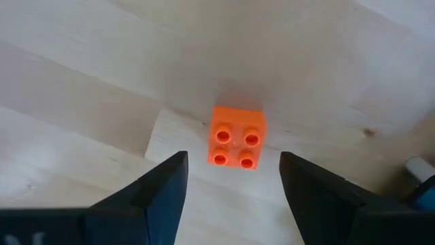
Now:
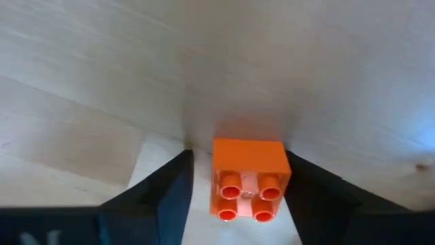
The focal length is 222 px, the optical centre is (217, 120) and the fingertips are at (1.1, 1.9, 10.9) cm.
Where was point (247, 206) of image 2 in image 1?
[235, 157]
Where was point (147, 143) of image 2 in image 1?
[160, 117]
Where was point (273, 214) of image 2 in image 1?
[255, 162]
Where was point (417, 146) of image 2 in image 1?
[361, 114]
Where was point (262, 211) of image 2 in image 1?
[246, 157]
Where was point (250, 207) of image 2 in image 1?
[237, 158]
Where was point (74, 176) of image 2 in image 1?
[109, 146]
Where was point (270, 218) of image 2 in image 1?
[252, 164]
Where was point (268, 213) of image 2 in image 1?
[251, 160]
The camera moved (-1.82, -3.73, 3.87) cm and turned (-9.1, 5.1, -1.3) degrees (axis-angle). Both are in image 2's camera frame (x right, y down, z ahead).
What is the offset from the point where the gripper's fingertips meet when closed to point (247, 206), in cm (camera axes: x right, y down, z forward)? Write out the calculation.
Same point in image 1: (235, 157)
Lens distortion: small
Without the rotation = (235, 157) rotated by (9.1, -5.1, 1.3) degrees = (215, 121)
Shift in y = 121 - 206 = -85 px
Pixels from centre = 121 - 120 = 1 px
Depth = (focal length * move down - pixels from centre * move ahead) / shift = (222 * (-3.73) - 1 * 3.87) / (-85) = (-828.06 - 3.87) / (-85) = -831.93 / (-85) = 9.8 cm
Right of the camera = (x - centre x) * depth / focal length = (247 - 217) * 9.8 / 222 = 1.3 cm
Down from the camera = (y - centre y) * depth / focal length = (206 - 120) * 9.8 / 222 = 3.8 cm
From the fingertips = (right, down, depth) - fingertips = (1.3, 3.8, 9.8) - (1.1, 1.9, 10.9) = (0.2, 1.9, -1.1) cm
Is that point where the fingertips would close? maybe
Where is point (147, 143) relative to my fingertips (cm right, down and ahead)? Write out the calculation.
Same point in image 1: (160, 117)
Lens distortion: small
Without the rotation = (160, 117) rotated by (9.1, -5.1, 1.3) degrees = (138, 79)
Shift in y = 79 - 143 = -64 px
Pixels from centre = 79 - 120 = -41 px
Depth = (focal length * move down - pixels from centre * move ahead) / shift = (222 * (-3.73) - (-41) * 3.87) / (-64) = (-828.06 - (-158.67)) / (-64) = -669.39 / (-64) = 10.5 cm
Right of the camera = (x - centre x) * depth / focal length = (147 - 217) * 10.5 / 222 = -3.3 cm
Down from the camera = (y - centre y) * depth / focal length = (143 - 120) * 10.5 / 222 = 1.1 cm
From the fingertips = (right, down, depth) - fingertips = (-3.3, 1.1, 10.5) - (1.1, 1.9, 10.9) = (-4.4, -0.8, -0.4) cm
Is that point where the fingertips would close? maybe
